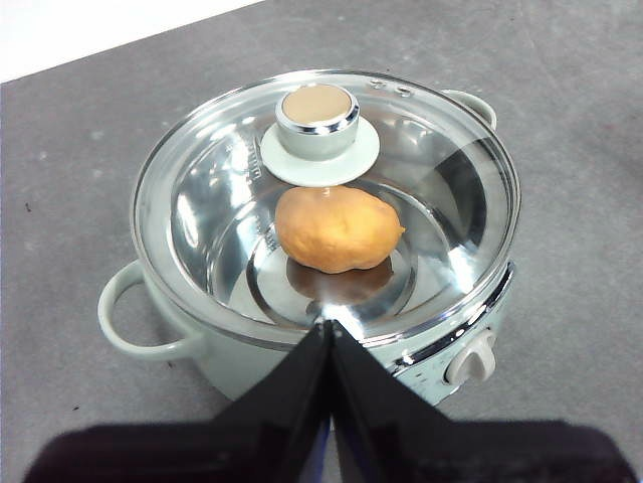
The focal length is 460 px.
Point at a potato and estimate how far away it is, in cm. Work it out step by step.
Pixel: (337, 229)
Opposite edges: (277, 232), (403, 226)
Span in the image = sqrt((403 - 277)^2 + (232 - 226)^2) = 126 px
Physical span ≈ 9.4 cm
Depth = focal length * physical span / span in the image = 460 * 9.4 / 126 = 34.3 cm
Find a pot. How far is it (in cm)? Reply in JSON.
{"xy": [241, 364], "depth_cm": 25.4}
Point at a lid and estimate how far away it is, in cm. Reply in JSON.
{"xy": [422, 192], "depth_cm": 36.8}
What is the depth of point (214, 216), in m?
0.347
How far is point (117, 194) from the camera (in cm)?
49.4
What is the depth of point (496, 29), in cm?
66.0
